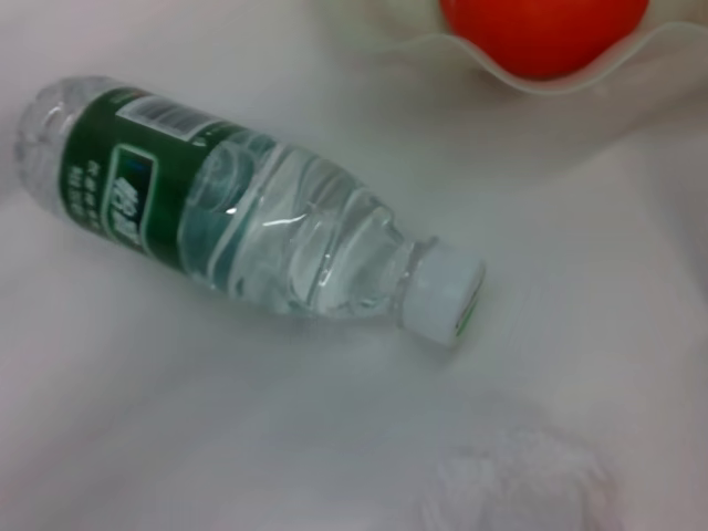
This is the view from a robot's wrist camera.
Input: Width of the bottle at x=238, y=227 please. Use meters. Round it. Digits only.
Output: 0.06
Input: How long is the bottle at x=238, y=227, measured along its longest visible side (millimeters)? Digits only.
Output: 177
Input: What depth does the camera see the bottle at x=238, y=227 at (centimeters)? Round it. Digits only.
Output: 22
